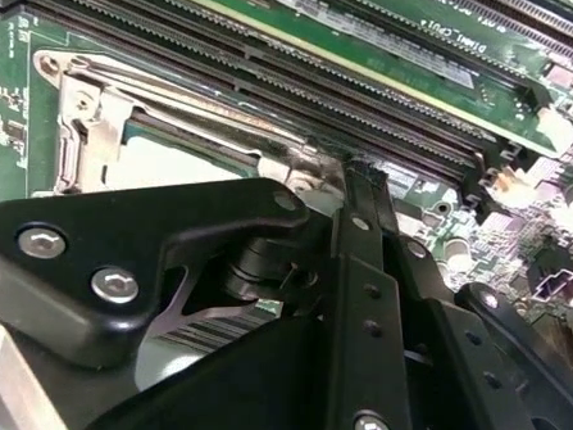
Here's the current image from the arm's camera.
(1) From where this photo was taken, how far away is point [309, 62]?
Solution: 13.5 centimeters
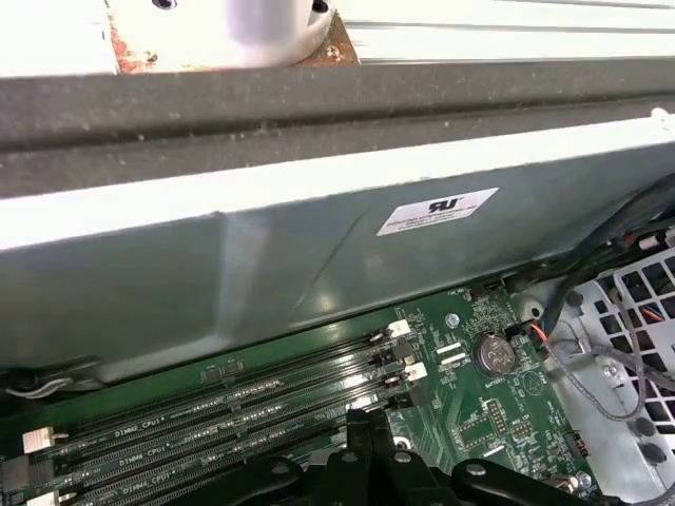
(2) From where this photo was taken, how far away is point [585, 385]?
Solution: 24.7 centimeters
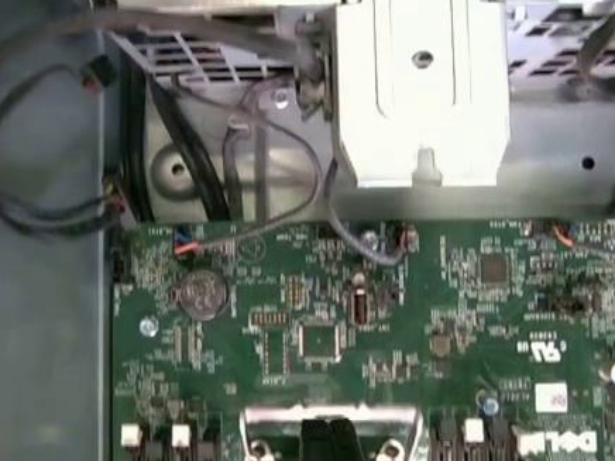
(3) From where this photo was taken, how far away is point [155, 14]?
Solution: 14.2 centimeters
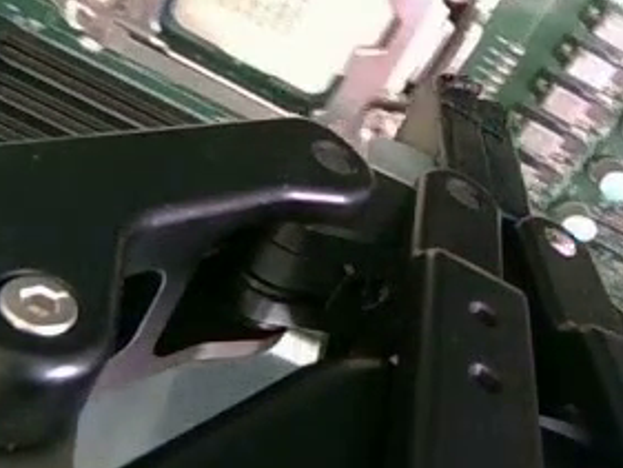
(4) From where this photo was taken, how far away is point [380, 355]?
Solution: 9.7 centimeters
